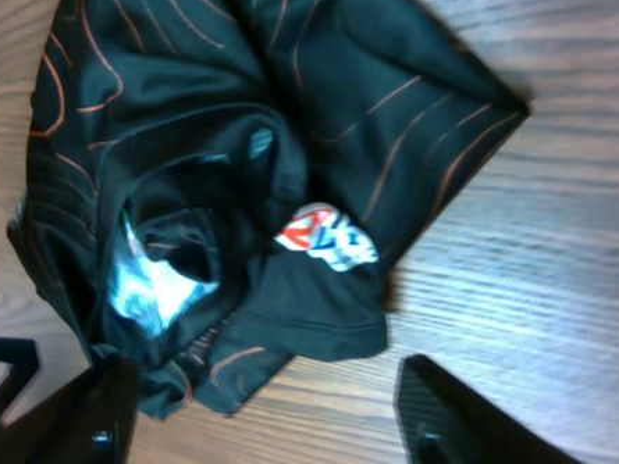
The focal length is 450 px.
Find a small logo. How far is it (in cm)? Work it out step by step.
Position in the image: (320, 234)
Endpoints: (292, 219), (377, 258)
Size in the image = √((377 − 292)² + (258 − 219)²) = 94 px
Actual size ≈ 3.4 cm
Depth = focal length × actual size / size in the image = 450 × 3.4 / 94 = 16.3 cm
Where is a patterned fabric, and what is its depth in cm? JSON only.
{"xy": [259, 89], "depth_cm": 15.3}
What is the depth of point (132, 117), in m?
0.163
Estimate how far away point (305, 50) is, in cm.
15.1
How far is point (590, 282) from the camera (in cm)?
15.7
